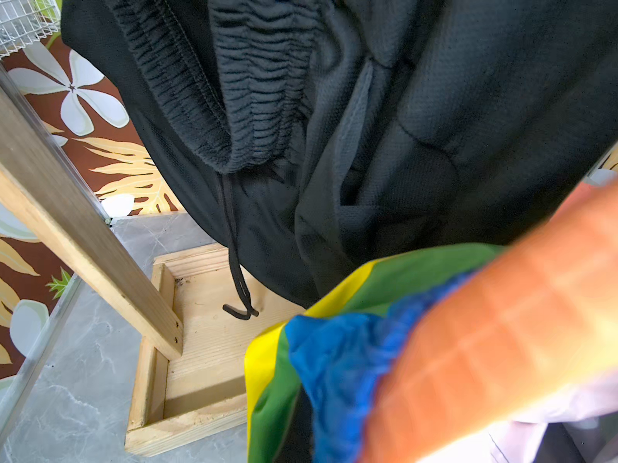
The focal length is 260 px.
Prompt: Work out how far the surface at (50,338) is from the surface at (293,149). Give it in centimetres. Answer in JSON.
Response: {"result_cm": 51}

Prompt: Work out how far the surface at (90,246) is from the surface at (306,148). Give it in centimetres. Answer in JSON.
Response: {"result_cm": 21}

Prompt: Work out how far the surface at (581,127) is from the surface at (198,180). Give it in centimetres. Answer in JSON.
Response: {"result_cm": 32}

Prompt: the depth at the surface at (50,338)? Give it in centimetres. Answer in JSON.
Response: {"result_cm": 43}

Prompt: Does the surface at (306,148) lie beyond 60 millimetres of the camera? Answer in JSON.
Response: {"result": true}

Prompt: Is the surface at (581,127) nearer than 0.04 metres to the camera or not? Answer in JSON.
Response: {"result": false}

